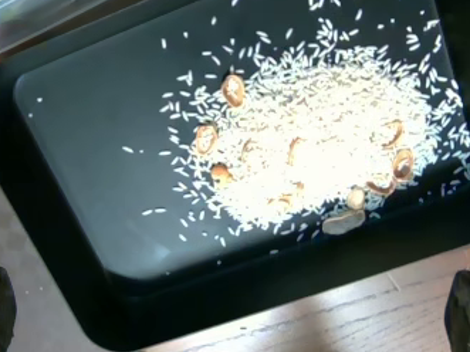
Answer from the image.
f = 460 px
### fingertips to the black tray at [148, 290] under 40 centimetres? Write 1 for yes and 0 for no.
1

